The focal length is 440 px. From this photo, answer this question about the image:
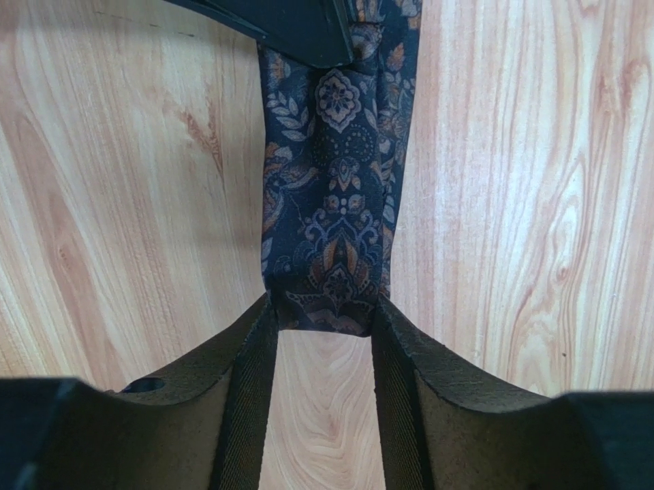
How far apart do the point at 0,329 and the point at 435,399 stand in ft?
0.62

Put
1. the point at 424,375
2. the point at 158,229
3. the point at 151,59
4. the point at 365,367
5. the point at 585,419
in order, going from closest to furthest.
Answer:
the point at 585,419
the point at 424,375
the point at 151,59
the point at 158,229
the point at 365,367

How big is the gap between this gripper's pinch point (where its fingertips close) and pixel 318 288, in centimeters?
1.3

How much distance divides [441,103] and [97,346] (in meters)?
0.17

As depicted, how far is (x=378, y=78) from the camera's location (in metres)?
0.14

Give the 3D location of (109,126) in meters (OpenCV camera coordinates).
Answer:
(-0.075, -0.041, 0.152)

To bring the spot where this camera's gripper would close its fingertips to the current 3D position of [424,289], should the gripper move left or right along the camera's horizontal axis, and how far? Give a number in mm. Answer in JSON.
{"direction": "right", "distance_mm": 39}

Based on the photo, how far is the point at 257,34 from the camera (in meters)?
0.12

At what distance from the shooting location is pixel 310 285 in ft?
0.45

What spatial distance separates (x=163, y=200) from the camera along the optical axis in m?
0.16

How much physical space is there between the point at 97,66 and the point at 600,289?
20.2 centimetres

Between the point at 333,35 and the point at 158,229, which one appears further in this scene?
the point at 158,229

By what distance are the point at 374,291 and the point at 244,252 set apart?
5.7 centimetres

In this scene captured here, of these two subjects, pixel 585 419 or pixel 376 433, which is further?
pixel 376 433

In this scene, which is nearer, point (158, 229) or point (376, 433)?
point (158, 229)

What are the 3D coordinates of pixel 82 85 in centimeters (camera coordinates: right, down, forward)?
(-8.2, -5.3, 14.7)

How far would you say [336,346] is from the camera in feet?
0.60

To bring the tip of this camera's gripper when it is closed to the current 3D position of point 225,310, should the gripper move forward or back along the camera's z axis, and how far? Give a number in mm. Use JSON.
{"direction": "forward", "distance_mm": 29}

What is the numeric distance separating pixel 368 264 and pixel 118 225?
0.10 m

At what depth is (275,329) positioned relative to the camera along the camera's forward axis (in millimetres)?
132

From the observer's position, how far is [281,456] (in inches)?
8.10

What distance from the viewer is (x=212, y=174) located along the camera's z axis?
0.16 meters

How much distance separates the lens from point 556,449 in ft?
0.12

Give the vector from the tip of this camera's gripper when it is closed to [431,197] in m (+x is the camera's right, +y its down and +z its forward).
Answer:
(0.039, -0.038, 0.012)

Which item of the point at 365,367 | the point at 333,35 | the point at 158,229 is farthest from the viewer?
the point at 365,367

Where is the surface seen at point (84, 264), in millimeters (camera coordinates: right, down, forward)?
(-94, 8, 171)

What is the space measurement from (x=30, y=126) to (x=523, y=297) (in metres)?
0.19
